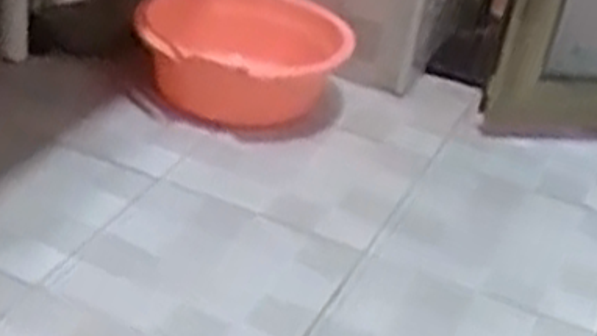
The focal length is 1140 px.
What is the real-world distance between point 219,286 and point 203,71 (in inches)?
20.21

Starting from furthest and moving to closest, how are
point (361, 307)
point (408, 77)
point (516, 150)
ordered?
1. point (408, 77)
2. point (516, 150)
3. point (361, 307)

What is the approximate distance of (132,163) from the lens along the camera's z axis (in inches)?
67.76

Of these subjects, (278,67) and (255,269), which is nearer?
(255,269)

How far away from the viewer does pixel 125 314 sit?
1311 millimetres

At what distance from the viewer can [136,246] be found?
4.576 ft

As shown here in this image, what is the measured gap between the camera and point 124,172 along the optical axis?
161.7cm

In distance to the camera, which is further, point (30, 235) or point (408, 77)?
point (408, 77)

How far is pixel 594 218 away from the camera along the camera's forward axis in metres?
1.561

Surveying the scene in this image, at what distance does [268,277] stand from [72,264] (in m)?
0.239

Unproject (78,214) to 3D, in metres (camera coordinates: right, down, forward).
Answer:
(-0.288, 0.061, 1.485)

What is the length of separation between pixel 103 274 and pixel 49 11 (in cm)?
77.6

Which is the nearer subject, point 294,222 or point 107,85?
point 294,222

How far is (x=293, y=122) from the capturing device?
70.80 inches

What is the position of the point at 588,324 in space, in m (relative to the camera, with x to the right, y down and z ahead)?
(0.348, 0.189, 1.401)

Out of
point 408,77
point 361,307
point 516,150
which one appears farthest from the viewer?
point 408,77

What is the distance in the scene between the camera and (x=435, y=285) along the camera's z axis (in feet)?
4.622

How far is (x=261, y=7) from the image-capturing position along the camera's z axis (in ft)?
6.328

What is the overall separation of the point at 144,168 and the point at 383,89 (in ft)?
1.601

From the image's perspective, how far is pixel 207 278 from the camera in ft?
4.511

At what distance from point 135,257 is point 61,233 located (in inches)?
4.58

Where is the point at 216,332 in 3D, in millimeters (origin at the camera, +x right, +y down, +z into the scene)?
(-93, 186, 1288)

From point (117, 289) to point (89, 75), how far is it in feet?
2.057
